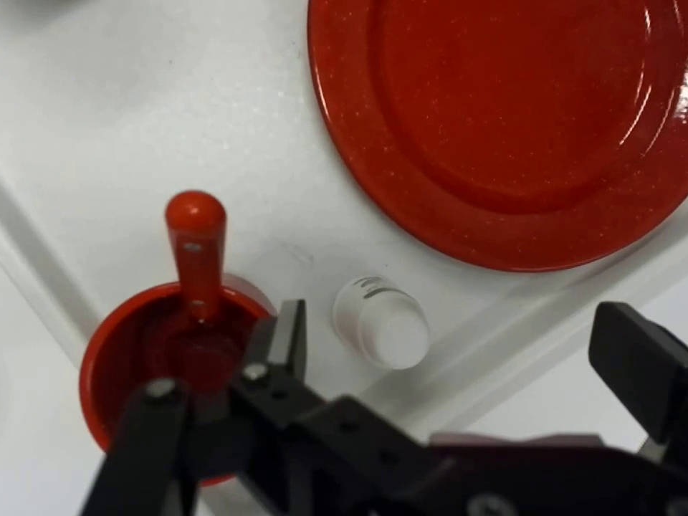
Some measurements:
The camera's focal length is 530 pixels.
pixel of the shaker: (383, 325)
